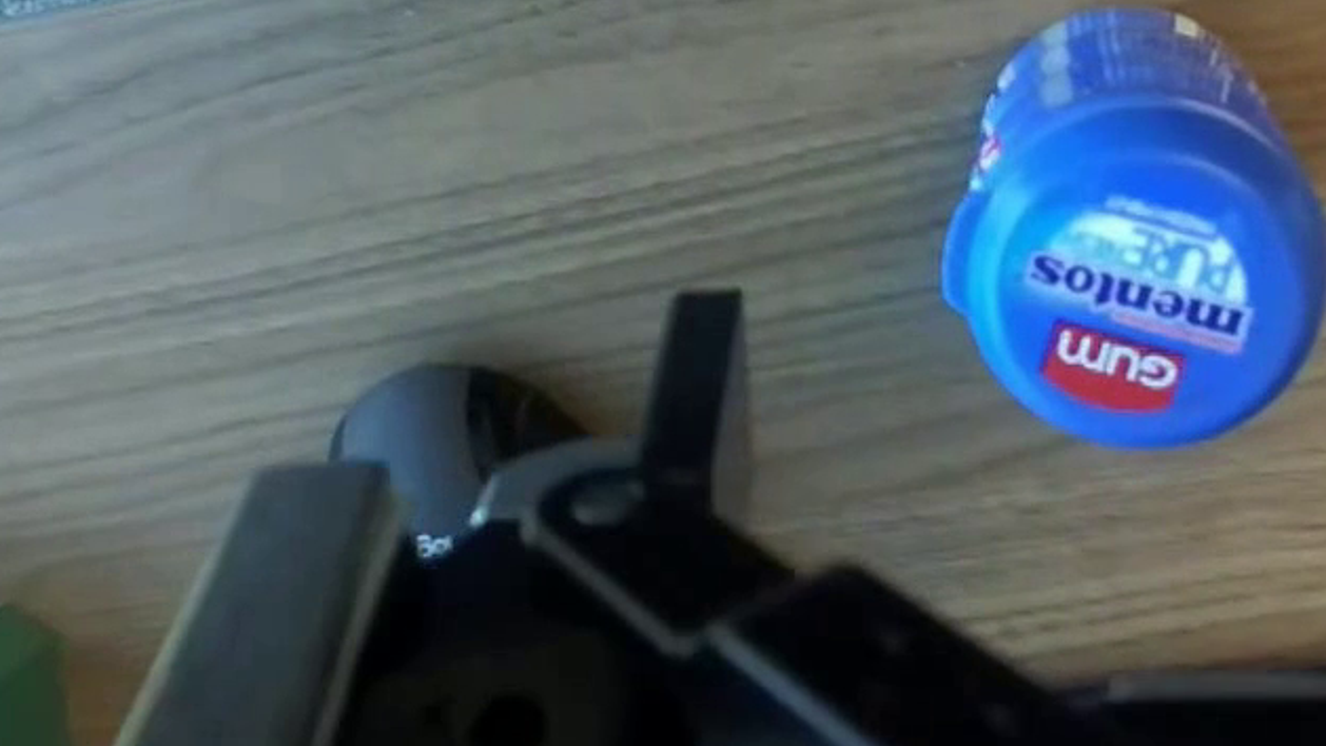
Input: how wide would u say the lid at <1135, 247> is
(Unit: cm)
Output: 5.4 cm
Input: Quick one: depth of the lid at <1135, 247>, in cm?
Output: 22.3 cm
